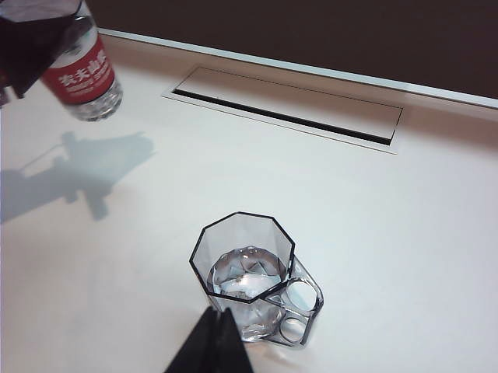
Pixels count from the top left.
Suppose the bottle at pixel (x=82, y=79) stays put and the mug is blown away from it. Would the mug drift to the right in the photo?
yes
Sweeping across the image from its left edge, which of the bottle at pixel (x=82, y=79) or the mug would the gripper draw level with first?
the bottle
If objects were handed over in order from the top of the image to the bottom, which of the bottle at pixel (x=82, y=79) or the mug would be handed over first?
the bottle
